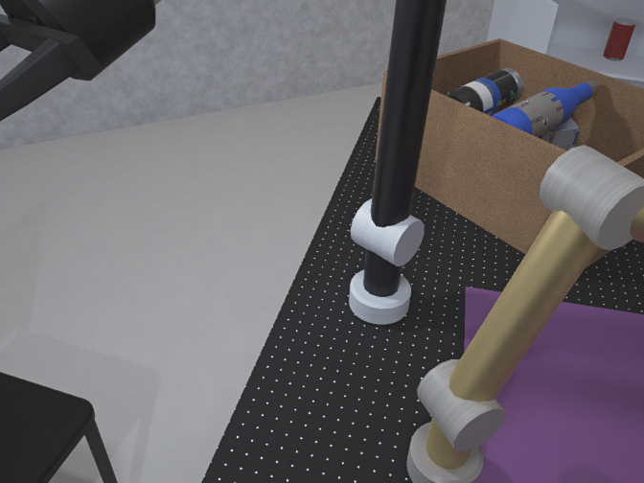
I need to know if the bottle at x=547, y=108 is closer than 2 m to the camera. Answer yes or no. yes
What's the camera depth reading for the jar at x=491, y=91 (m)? approximately 0.888 m
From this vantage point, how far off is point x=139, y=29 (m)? approximately 0.299 m
